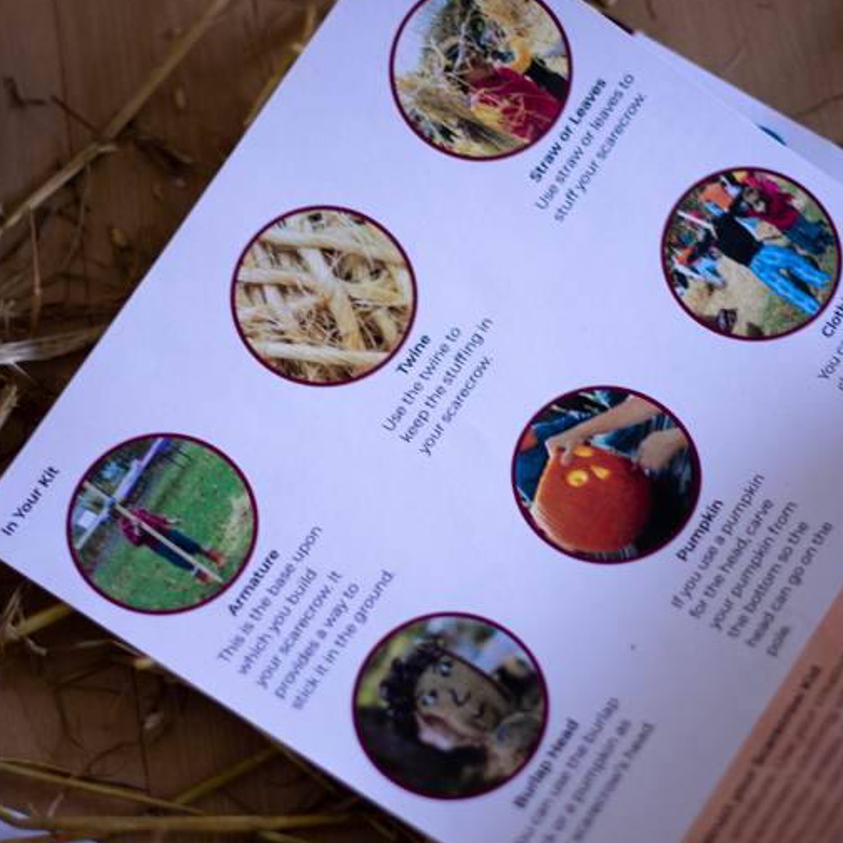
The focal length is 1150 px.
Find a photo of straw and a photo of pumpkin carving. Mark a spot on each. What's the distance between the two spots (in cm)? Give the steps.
Photo of straw: pixel (324, 296), depth ≈ 32.7 cm
Photo of pumpkin carving: pixel (605, 476), depth ≈ 31.7 cm
Difference in the image plane ≈ 9.4 cm
Depth difference = 32.7 − 31.7 = 1.0 cm
Total distance = √(difference in the image plane² + depth difference²) = √(9.4² + 1.0²) = 9.5 cm
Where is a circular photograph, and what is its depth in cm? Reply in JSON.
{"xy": [449, 706], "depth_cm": 30.6}
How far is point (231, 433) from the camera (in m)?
0.318
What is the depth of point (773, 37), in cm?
35.5
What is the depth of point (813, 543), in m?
0.314
